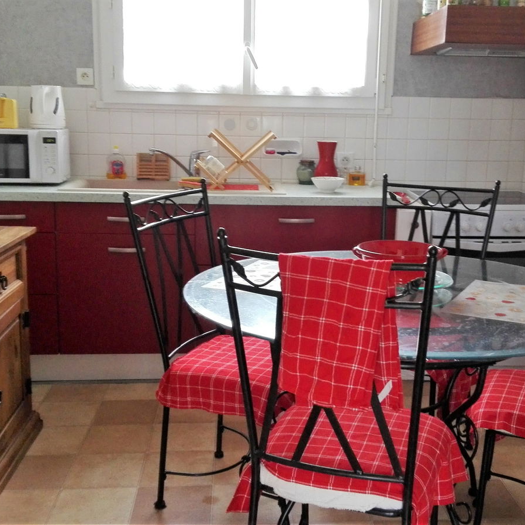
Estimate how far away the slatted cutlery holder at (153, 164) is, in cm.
340.1
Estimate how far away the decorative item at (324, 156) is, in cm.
338.5
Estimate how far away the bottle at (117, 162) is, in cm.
334.1
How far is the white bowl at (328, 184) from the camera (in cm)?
314.6
